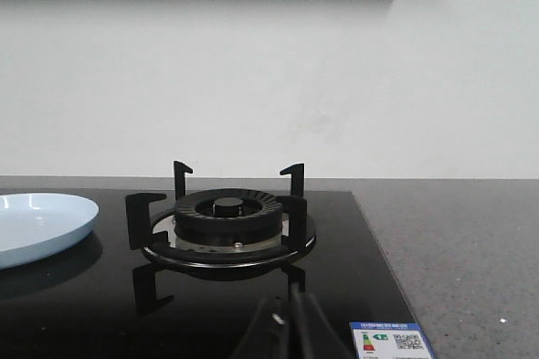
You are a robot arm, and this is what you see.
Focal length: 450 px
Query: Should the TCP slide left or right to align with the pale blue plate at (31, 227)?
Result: The pale blue plate at (31, 227)? left.
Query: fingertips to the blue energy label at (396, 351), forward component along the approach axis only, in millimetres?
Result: Something like 127 millimetres.
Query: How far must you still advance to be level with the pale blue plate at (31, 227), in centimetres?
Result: 33.2 centimetres or so.
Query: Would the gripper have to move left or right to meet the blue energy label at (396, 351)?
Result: Right for the blue energy label at (396, 351).
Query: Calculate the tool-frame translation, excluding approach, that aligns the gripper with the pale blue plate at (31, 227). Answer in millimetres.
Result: Move 262 millimetres left and 112 millimetres down.
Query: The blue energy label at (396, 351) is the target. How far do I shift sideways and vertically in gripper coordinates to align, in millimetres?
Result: Move 66 millimetres right and 104 millimetres down.
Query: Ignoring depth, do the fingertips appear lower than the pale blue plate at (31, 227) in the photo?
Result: Yes.
